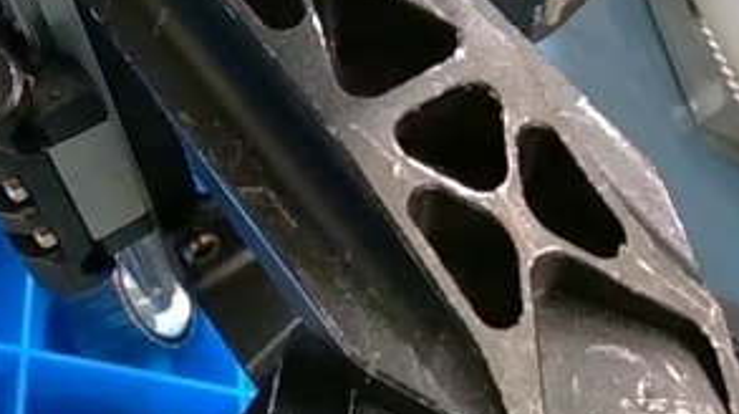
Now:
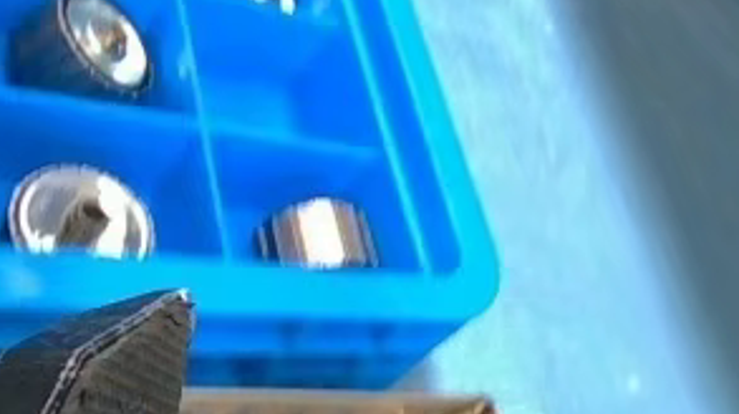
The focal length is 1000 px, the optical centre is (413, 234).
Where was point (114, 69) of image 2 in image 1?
[158, 321]
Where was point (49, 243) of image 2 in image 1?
out of view
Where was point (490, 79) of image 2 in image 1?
hidden
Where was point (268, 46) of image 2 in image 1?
hidden
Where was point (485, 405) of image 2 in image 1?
out of view
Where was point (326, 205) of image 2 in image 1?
out of view
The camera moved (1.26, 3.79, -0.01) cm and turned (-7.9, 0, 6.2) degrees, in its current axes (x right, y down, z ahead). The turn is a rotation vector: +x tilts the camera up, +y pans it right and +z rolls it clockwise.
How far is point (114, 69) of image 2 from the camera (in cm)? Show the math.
In image 1: (158, 321)
Lens distortion: small
Corrected for the turn = (158, 321) rotated by (7.9, 0, -6.2) degrees = (163, 210)
Shift in y = 210 - 69 = 141 px
Pixels from centre = 210 - 234 = -24 px
Depth = (focal length * move down - pixels from centre * move ahead) / shift = (1000 * 3.79 - (-24) * (-0.01)) / 141 = (3790 - 0.24) / 141 = 3789.76 / 141 = 26.9 cm
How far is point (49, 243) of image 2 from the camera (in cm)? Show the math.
In image 1: out of view, so can't triangulate
Depth ≈ 22.6 cm
